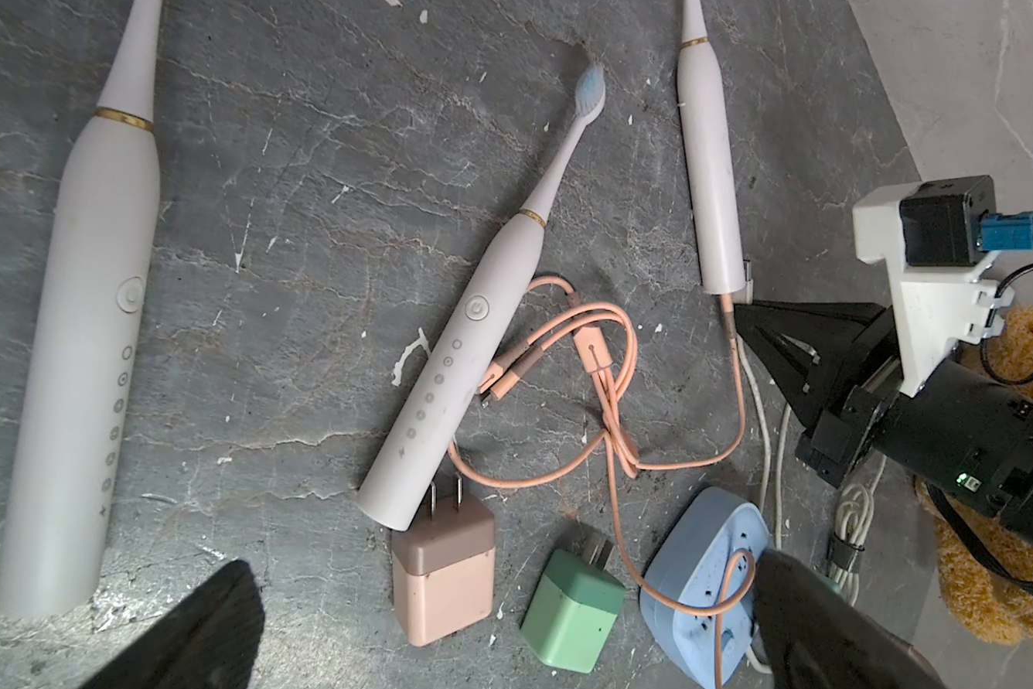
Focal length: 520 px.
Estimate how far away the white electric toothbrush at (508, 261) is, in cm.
21.8
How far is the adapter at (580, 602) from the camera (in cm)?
27.9
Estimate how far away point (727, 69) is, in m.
0.326
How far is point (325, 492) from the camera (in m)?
0.213
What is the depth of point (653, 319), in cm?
31.2
